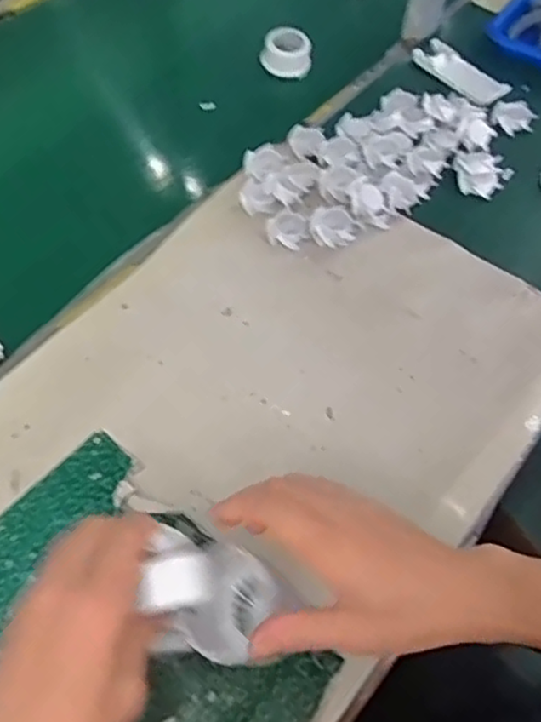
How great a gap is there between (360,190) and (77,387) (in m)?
0.296

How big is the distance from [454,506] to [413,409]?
7.8 centimetres

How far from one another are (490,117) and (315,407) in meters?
0.372

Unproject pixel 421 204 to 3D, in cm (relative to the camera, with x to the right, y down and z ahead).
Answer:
(13.8, -14.3, 62.7)

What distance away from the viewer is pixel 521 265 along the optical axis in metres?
0.603

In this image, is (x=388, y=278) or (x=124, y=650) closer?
(x=124, y=650)

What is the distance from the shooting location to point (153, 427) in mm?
505

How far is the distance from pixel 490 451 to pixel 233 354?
20.4 centimetres

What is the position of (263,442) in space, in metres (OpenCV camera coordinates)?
(-0.006, 0.059, 0.504)

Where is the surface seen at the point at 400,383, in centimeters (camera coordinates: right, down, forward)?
(10.0, 1.7, 53.9)

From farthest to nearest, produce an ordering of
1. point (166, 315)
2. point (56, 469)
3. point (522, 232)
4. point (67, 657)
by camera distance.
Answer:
1. point (522, 232)
2. point (166, 315)
3. point (56, 469)
4. point (67, 657)

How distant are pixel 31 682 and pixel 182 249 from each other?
38.5 centimetres

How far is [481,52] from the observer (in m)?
0.729

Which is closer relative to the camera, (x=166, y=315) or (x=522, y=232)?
(x=166, y=315)

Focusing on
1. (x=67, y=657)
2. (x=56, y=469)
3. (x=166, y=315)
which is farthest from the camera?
(x=166, y=315)

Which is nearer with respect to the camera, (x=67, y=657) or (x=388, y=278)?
(x=67, y=657)

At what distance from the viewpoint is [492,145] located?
0.671 m

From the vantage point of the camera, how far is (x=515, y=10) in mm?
793

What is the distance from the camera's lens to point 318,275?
0.587 metres

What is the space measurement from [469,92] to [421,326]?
31.7cm

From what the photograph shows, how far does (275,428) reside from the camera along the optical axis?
0.512m

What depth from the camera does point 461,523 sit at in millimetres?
479

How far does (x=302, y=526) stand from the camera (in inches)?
13.97
